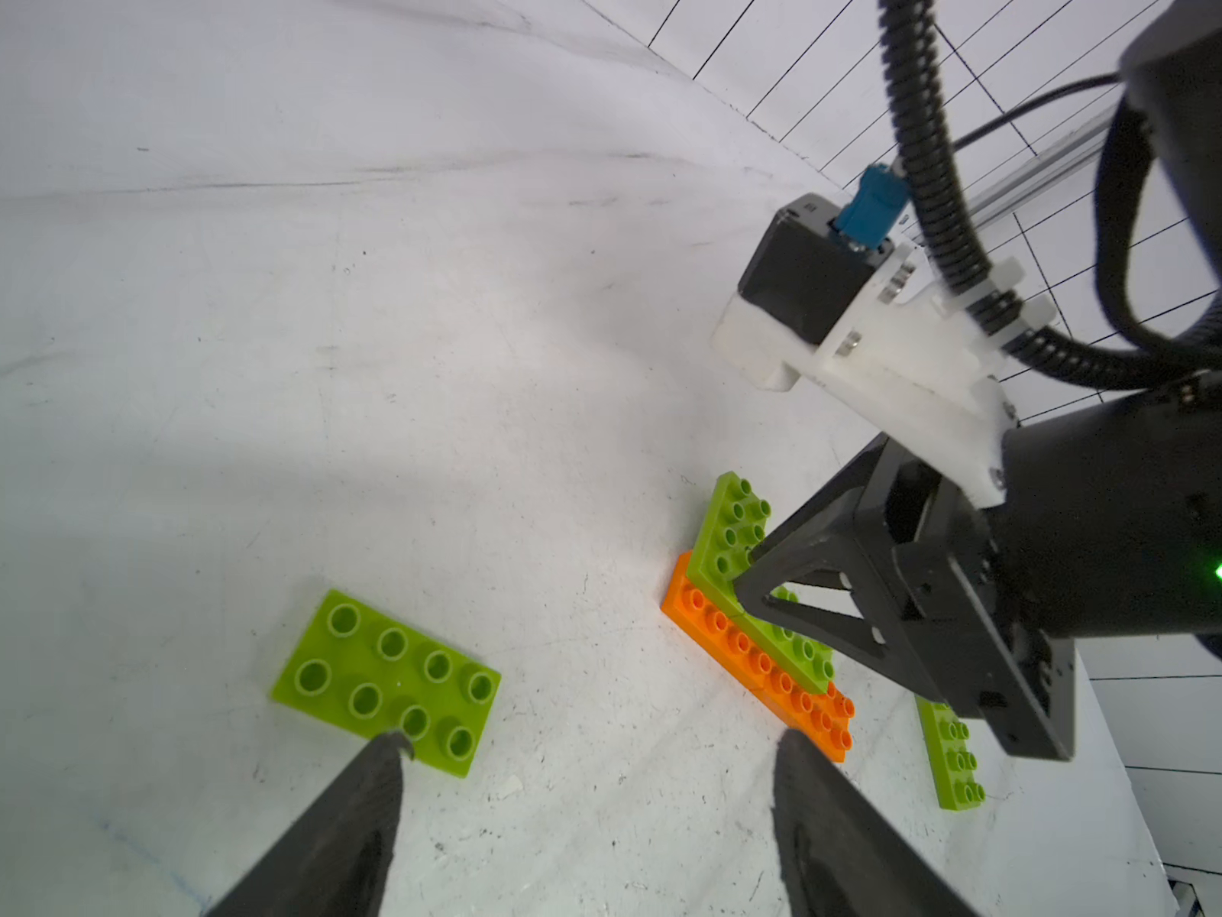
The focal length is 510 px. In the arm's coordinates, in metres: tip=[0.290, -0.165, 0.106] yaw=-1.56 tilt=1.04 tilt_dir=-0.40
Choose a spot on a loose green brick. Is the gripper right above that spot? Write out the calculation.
Loose green brick: at (387, 683)
Spot straight below the gripper: (415, 739)
Gap right in the image ≈ -0.010 m
Gap up in the image ≈ 0.014 m
Image right, in the arm's axes = (cos(yaw), sin(yaw)) = (cos(-1.56), sin(-1.56)) = (0.011, -1.000)
Image up, in the arm's axes = (-sin(yaw), cos(yaw)) = (1.000, 0.011)
Move = gap right × image right + gap up × image up = -0.010 × (0.011, -1.000) + 0.014 × (1.000, 0.011) = (0.014, 0.010) m
Goal = tip + move = (0.290, -0.165) + (0.014, 0.010) = (0.304, -0.155) m
Distance to move = √(0.014² + 0.010²) = 0.017 m
Lined up (within 0.02 m)? 0.017 < 0.02, so yes
